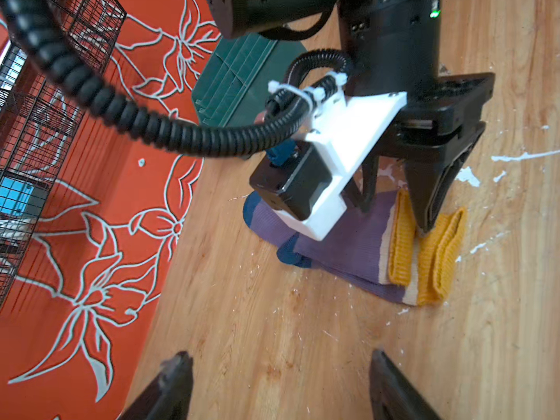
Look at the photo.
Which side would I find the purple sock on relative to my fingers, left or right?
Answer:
right
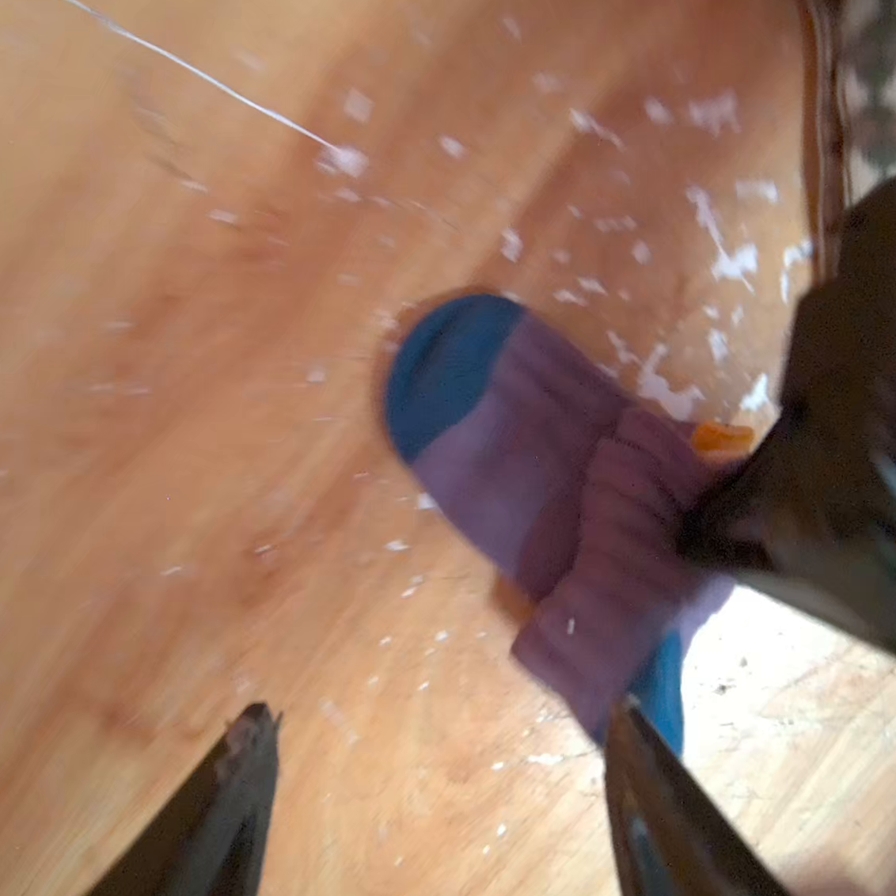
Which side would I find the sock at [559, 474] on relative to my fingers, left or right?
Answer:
right
